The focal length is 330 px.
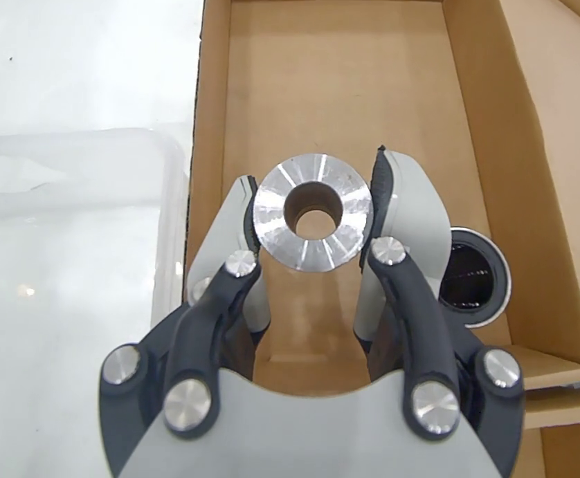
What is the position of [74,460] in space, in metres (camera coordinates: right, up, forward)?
(-0.136, -0.140, 0.239)

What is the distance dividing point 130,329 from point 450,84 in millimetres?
314

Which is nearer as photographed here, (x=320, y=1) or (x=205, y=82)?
(x=205, y=82)

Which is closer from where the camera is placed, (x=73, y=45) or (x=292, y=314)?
(x=292, y=314)

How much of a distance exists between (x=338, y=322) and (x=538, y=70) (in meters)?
0.227

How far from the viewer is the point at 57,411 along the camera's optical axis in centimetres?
24.4

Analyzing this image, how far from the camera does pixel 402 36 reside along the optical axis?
266 mm

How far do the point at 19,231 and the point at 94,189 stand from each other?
85 millimetres

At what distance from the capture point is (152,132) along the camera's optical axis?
160 millimetres

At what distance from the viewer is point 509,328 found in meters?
0.230

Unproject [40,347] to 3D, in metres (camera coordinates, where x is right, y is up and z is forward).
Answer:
(-0.168, -0.073, 0.250)

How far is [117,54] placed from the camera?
0.282m

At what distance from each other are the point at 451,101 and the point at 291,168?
22.1 centimetres

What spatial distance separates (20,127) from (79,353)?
187mm

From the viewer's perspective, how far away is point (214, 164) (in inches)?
9.07

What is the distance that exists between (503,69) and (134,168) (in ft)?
0.839

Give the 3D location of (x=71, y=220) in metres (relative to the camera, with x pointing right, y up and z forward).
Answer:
(-0.161, 0.014, 0.261)

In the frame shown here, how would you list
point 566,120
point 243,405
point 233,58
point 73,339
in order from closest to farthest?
point 243,405
point 566,120
point 73,339
point 233,58

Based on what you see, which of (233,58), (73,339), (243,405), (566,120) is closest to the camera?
(243,405)

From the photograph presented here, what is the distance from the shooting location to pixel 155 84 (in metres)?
0.276

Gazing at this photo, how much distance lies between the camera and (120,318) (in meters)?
0.250

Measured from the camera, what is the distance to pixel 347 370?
223mm

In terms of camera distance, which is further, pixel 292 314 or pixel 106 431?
pixel 292 314
